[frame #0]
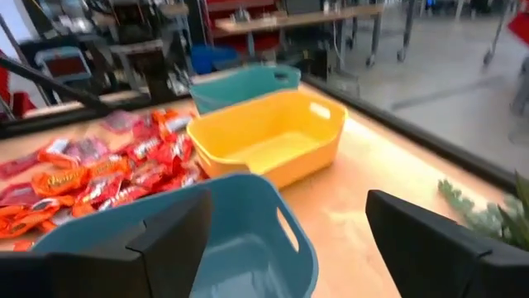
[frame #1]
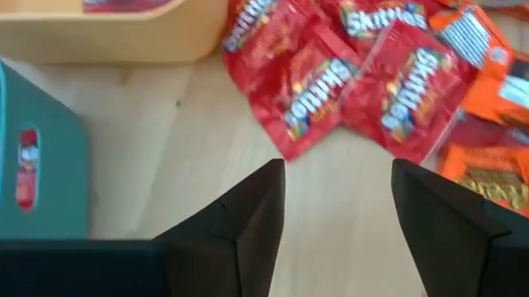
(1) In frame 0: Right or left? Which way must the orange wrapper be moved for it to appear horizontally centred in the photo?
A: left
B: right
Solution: B
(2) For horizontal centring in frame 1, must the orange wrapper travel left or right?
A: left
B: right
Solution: A
